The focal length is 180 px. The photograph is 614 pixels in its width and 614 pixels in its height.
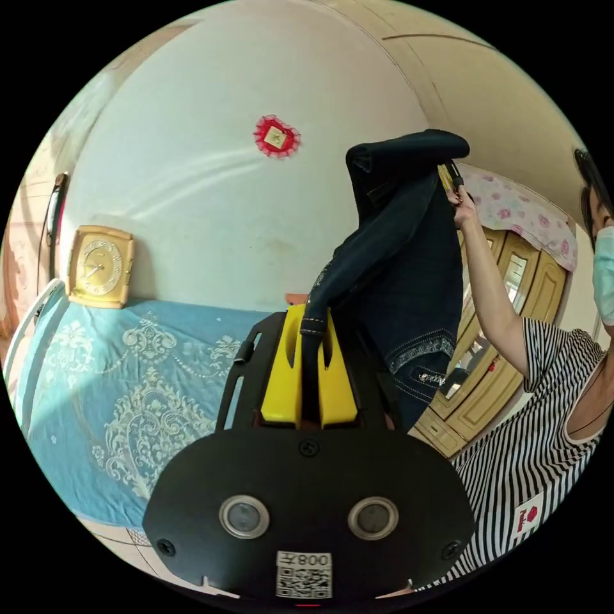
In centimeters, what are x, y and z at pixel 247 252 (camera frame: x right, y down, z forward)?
(-39.6, -38.5, 108.4)

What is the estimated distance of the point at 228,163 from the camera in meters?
0.711

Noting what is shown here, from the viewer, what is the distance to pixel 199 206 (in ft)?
2.522

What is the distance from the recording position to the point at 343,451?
4.6 centimetres

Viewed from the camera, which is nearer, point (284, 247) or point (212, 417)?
point (212, 417)

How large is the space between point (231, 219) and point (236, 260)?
10.48 inches

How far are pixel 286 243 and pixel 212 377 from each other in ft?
3.147

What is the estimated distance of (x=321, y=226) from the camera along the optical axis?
4.137 ft

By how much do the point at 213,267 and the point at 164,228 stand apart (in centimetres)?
38.2

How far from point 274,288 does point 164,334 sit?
84.2 centimetres

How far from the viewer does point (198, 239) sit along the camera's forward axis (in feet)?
2.831

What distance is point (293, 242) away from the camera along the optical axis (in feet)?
4.029

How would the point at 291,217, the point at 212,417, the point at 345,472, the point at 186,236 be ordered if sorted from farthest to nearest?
the point at 291,217, the point at 186,236, the point at 212,417, the point at 345,472

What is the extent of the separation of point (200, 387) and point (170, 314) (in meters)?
0.503

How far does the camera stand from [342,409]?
0.064 m

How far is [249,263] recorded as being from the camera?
3.734 feet

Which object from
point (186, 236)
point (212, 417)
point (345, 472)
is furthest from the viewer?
point (186, 236)

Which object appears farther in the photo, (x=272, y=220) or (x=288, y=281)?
(x=288, y=281)

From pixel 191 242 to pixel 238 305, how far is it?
0.558 m

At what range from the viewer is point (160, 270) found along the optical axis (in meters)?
0.810

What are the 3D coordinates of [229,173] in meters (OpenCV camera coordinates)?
(-0.431, -0.753, 0.746)

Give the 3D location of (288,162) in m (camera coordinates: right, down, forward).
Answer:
(-0.124, -0.900, 0.856)
